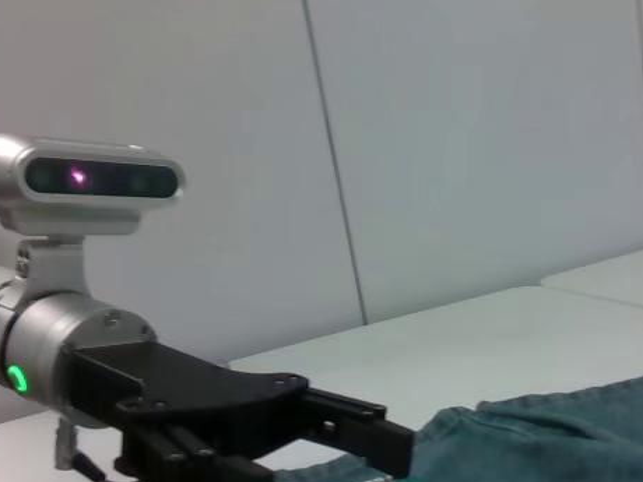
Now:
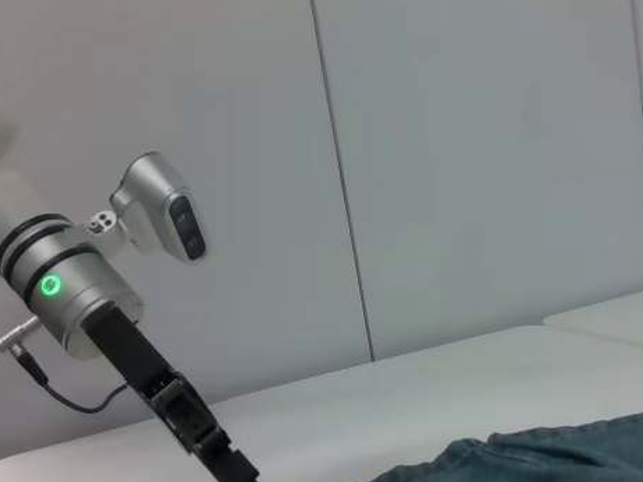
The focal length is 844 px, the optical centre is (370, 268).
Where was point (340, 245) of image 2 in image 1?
[330, 206]
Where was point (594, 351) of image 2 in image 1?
[591, 313]
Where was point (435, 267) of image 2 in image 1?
[428, 228]
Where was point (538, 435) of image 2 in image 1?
[528, 402]
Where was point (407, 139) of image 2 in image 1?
[398, 94]
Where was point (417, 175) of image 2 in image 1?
[409, 132]
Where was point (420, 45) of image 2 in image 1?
out of view
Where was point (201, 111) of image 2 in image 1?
[182, 67]
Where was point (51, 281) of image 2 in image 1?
moved
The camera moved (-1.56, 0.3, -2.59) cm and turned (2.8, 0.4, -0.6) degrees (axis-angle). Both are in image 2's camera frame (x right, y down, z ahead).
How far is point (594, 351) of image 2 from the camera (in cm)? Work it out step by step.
Match in image 1: (591, 313)
Lens distortion: small
Without the rotation = (591, 313) rotated by (-2.8, -0.4, 0.6) degrees = (585, 357)
Disparity in x = 585 - 594 = -9 px, too small to triangulate
Depth ≈ 80.8 cm
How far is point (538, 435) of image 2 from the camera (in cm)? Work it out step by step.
Match in image 1: (528, 402)
Lens distortion: small
Without the rotation = (528, 402) rotated by (-2.8, -0.4, 0.6) degrees = (522, 446)
Disparity in x = 522 - 538 = -16 px
Pixels from centre = 522 - 370 = 152 px
Depth = (focal length × move right - pixels from centre × move ahead) / disparity = (844 × (-1.56) - 152 × (-2.59)) / (-16) = (-1316.64 - (-393.68)) / (-16) = -922.96 / (-16) = 57.7 cm
